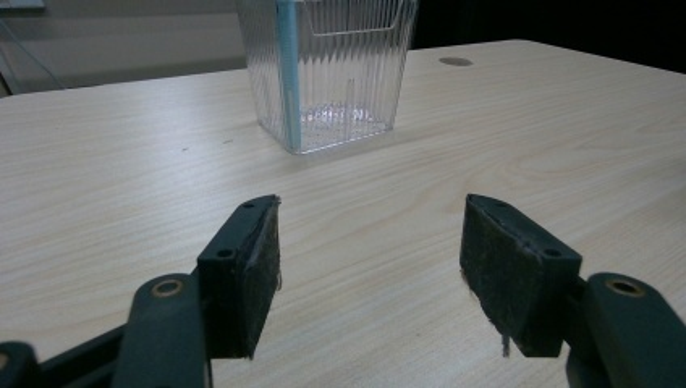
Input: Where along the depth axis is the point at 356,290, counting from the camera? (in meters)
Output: It's roughly 0.162 meters from the lens.
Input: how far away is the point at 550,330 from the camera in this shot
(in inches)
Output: 2.8 inches.
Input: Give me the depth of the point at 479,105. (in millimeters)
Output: It's about 365 millimeters away.
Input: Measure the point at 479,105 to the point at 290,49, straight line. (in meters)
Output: It's about 0.229 meters.
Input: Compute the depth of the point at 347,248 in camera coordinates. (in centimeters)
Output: It's roughly 18.5 centimeters from the lens.
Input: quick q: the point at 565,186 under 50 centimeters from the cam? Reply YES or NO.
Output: YES
